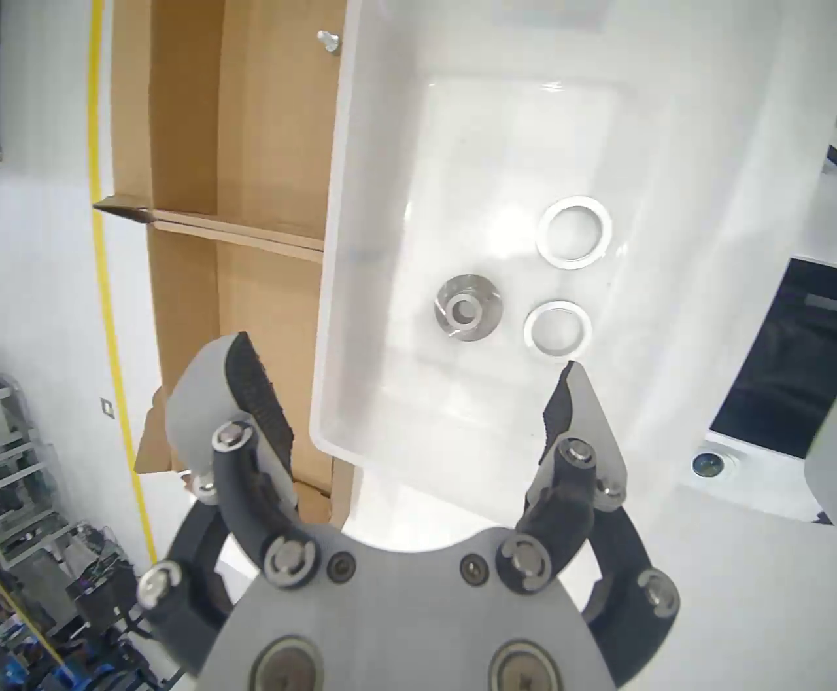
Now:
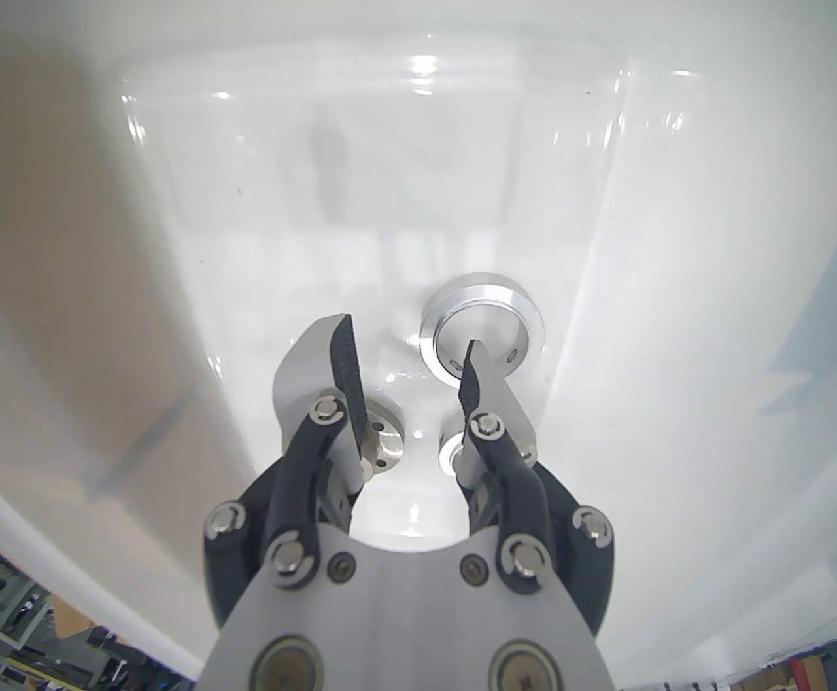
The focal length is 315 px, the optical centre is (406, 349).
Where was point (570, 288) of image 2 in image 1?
[629, 217]
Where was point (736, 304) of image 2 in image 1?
[735, 245]
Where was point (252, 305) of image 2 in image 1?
[440, 204]
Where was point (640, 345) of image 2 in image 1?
[672, 265]
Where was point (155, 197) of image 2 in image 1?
[418, 136]
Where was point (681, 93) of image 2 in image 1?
[694, 121]
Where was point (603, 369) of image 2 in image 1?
[646, 280]
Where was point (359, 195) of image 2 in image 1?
[523, 150]
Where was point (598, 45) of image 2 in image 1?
[653, 97]
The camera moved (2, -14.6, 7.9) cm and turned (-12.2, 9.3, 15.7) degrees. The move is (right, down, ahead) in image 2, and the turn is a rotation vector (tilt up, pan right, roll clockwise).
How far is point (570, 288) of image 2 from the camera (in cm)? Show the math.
In image 1: (629, 217)
Lens distortion: too large to triangulate
Depth ≈ 12.4 cm
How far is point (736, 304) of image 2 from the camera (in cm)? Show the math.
In image 1: (735, 245)
Lens distortion: too large to triangulate
Depth ≈ 12.0 cm
